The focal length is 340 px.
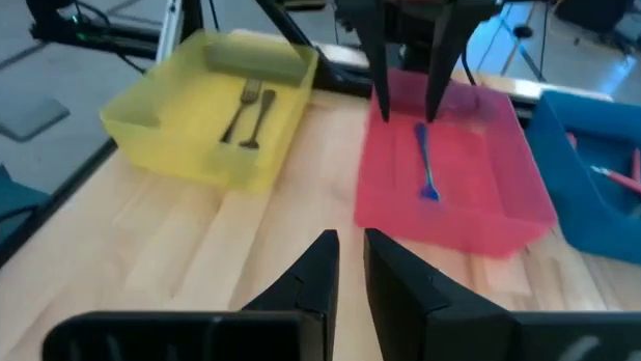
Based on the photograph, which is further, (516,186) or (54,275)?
(516,186)

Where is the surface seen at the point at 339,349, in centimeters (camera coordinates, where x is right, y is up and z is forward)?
(1.5, -13.3, 26.3)

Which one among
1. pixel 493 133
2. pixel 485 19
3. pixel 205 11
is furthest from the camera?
pixel 205 11

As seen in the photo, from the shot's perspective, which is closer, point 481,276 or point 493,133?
point 481,276

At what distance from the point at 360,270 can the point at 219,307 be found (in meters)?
0.130

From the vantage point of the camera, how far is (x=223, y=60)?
531 millimetres

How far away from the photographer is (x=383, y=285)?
0.082 m

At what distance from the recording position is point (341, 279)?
0.307 meters

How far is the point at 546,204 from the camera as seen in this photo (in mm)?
316

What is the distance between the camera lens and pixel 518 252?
35.2cm

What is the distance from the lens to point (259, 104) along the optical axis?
49.4 centimetres

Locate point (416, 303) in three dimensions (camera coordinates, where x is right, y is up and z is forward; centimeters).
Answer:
(1.8, -2.3, 6.2)

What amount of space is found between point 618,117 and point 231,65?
0.590m

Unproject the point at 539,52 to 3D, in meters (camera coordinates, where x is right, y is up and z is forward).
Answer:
(2.005, 1.170, 3.035)

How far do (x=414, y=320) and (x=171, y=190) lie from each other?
348mm

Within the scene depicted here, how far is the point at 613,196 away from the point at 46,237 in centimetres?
64.8

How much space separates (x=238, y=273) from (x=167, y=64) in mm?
297

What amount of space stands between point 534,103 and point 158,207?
58.8 cm

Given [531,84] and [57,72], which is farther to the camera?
[57,72]

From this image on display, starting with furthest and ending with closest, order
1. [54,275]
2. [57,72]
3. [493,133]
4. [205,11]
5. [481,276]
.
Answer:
[57,72], [205,11], [493,133], [481,276], [54,275]

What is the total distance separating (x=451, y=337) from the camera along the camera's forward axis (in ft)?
0.164

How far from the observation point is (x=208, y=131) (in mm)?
438

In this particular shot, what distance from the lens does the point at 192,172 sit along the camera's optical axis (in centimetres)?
36.5
